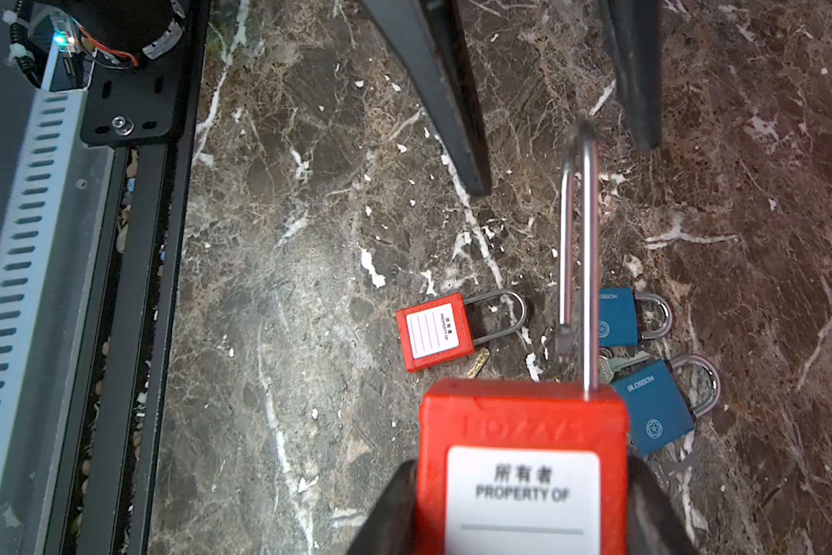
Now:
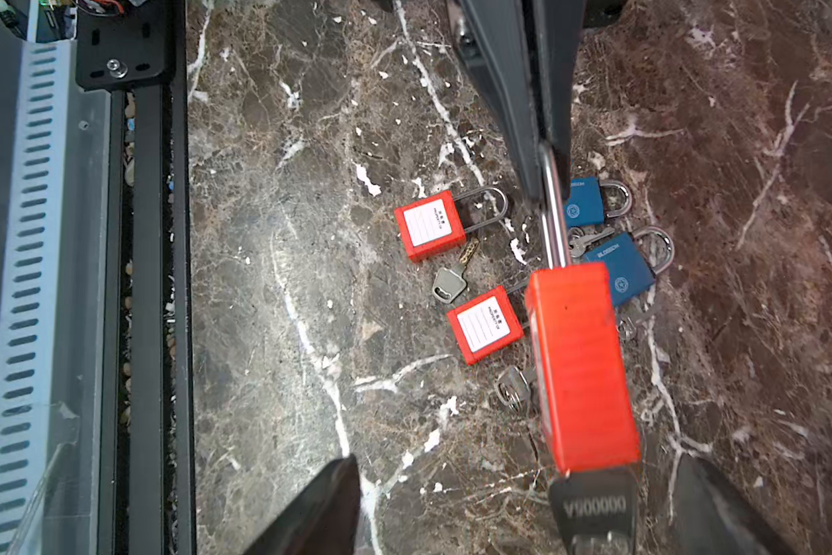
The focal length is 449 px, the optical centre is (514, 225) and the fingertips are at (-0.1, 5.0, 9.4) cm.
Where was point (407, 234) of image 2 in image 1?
[408, 342]
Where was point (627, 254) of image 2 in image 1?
[663, 387]
